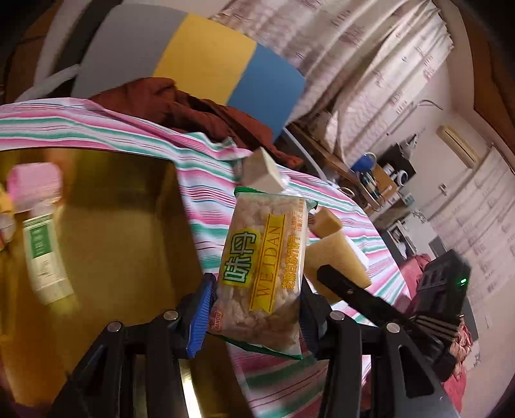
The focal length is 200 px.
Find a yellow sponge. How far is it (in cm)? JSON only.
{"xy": [326, 224], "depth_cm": 38.8}
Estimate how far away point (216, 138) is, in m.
0.50
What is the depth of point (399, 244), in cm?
219.3
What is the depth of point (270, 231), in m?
0.12
